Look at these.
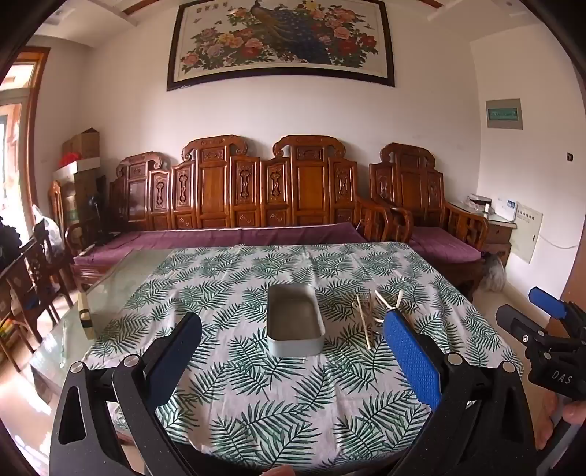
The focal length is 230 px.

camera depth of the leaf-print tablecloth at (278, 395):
0.35m.
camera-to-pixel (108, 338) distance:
0.41m.
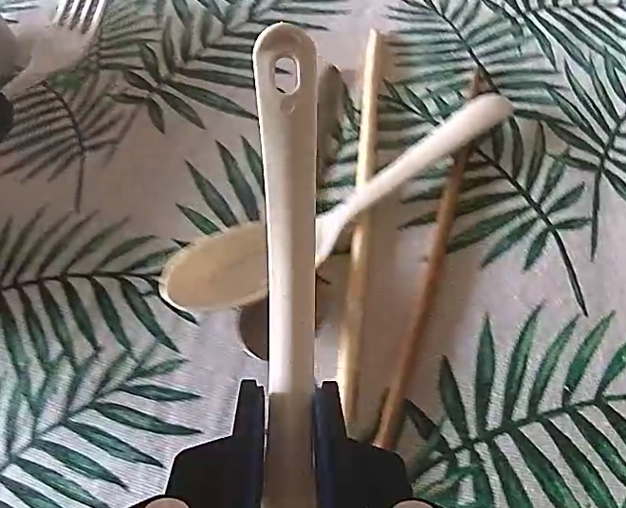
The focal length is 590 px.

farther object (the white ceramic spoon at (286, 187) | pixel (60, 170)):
Pixel (60, 170).
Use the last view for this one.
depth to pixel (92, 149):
0.25m.
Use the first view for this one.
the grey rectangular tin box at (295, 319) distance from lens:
0.55m.
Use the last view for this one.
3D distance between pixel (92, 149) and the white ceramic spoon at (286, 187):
0.15m.
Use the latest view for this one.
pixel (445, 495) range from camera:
0.17m.
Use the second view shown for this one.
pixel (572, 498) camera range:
0.16m.
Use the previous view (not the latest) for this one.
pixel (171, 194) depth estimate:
1.53m.
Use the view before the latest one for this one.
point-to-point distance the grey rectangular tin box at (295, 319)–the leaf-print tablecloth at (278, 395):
0.22m.
